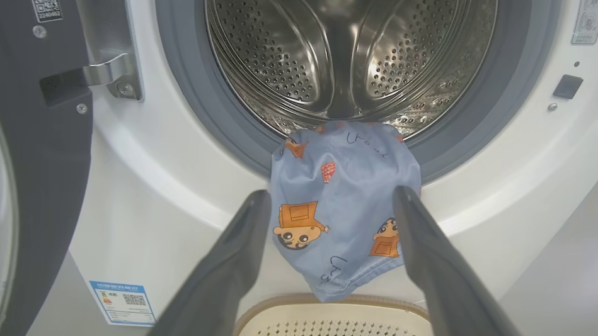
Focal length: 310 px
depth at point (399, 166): 31.7 cm
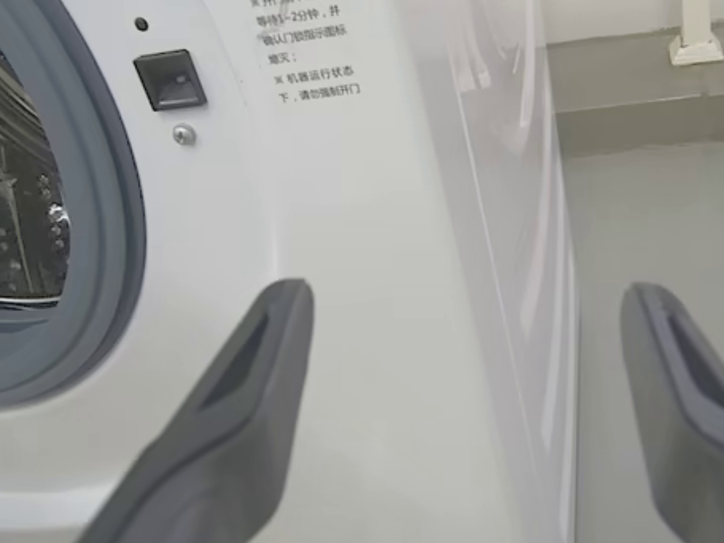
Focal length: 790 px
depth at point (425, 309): 30.7 cm
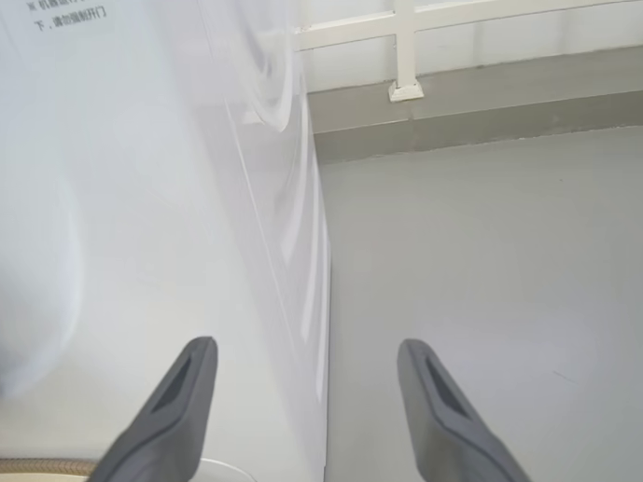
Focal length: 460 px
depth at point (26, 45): 18.1 cm
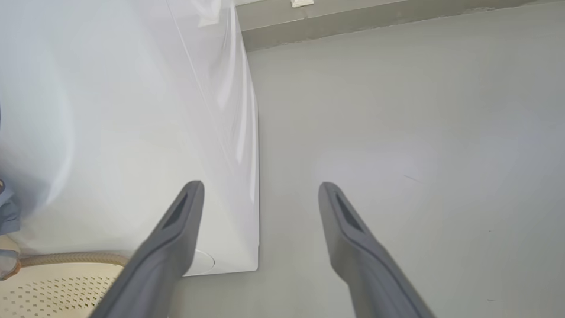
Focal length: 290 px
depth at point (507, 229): 45.6 cm
